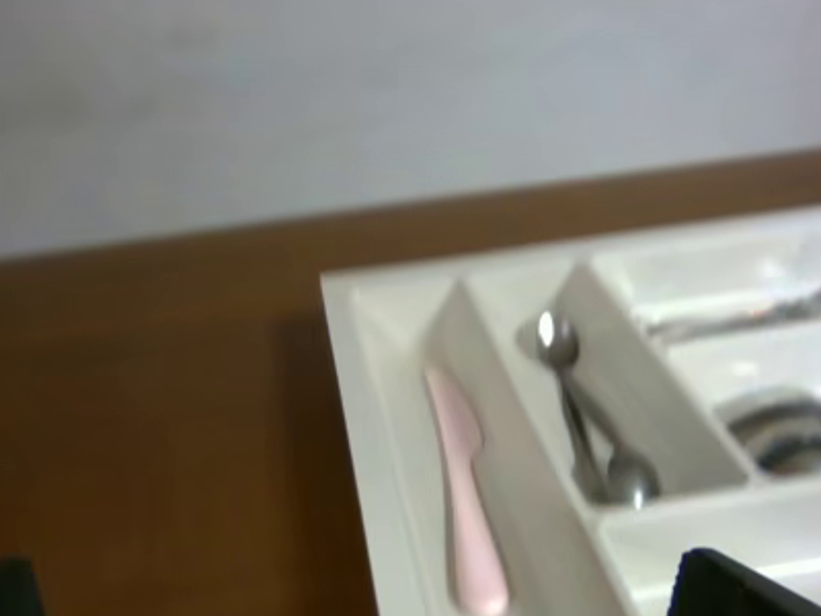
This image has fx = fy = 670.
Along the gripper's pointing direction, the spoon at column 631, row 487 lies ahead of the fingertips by 21.0 cm.
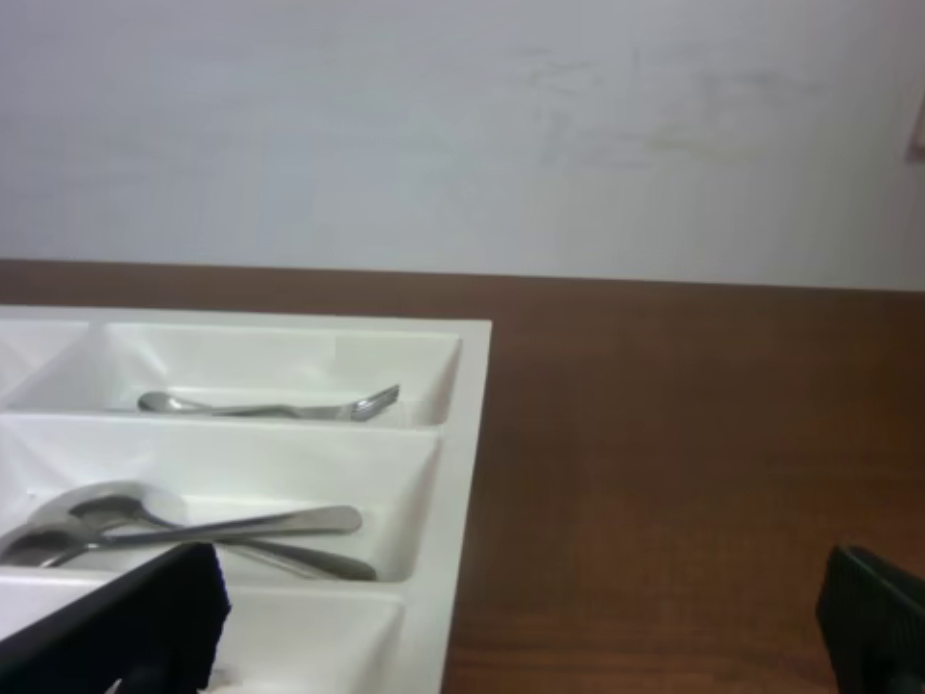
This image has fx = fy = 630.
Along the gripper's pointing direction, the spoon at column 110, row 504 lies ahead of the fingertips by 18.9 cm.
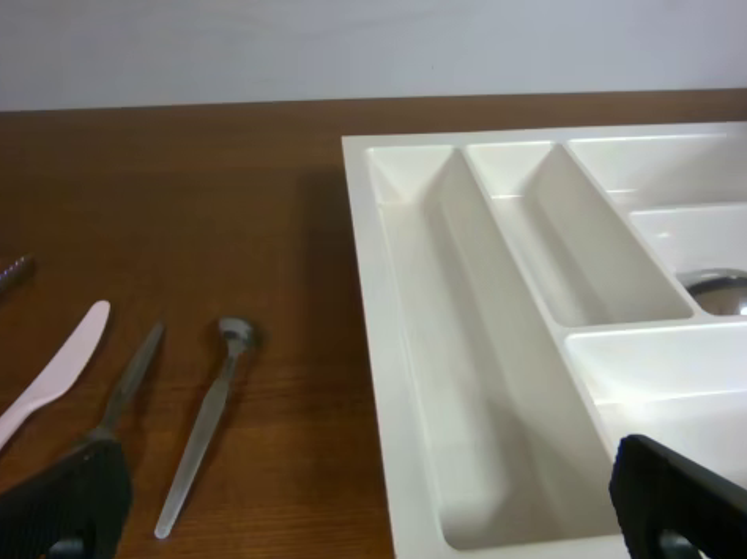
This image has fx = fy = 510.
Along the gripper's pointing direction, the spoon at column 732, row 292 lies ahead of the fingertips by 22.1 cm.
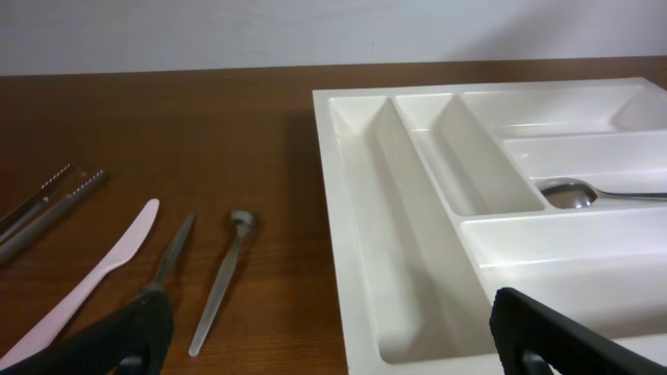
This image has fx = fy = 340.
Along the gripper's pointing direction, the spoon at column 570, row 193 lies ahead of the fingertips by 22.1 cm.
